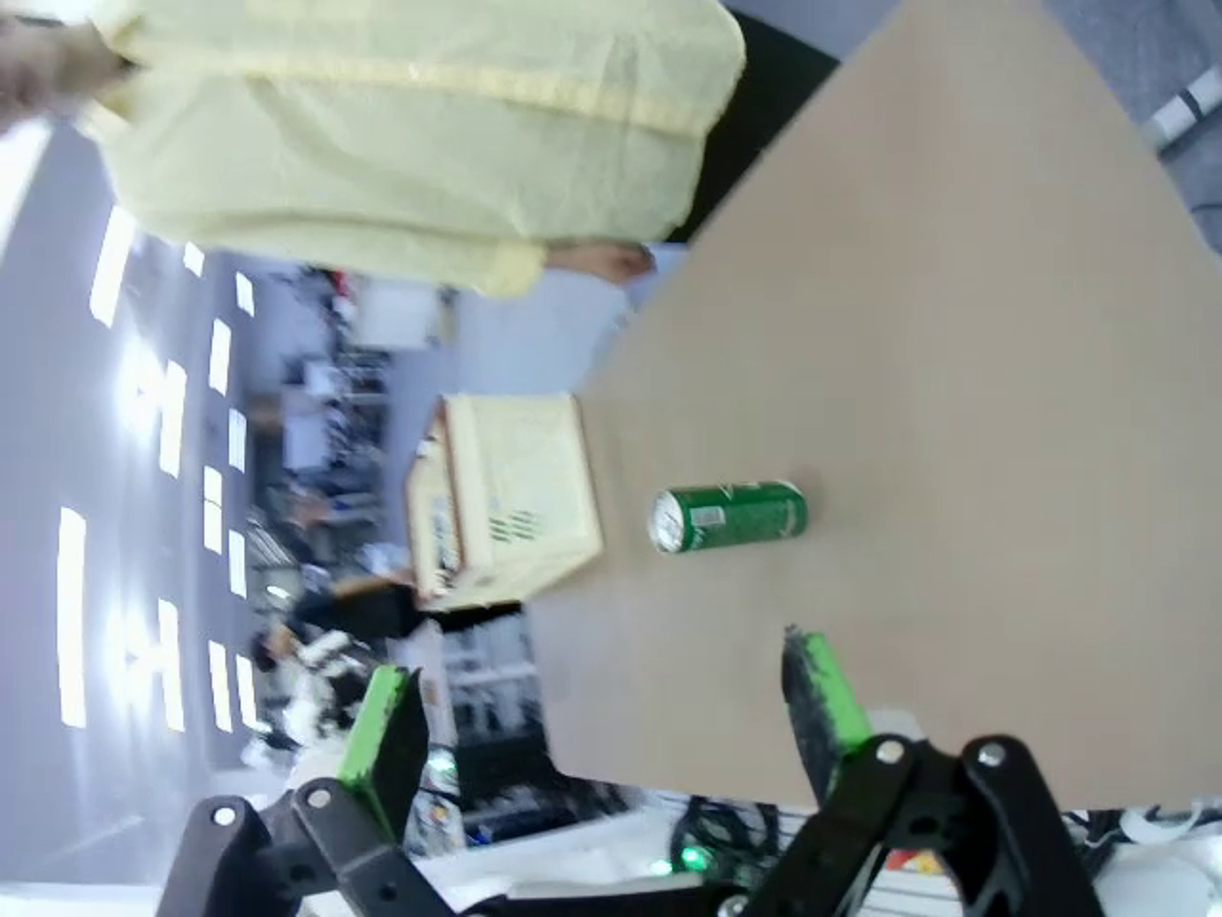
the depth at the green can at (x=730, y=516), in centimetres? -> 53.8
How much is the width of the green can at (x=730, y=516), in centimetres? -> 4.8
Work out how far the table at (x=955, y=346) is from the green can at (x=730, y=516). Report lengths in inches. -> 8.5
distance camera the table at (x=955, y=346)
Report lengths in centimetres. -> 43.3
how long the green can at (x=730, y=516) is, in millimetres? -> 138
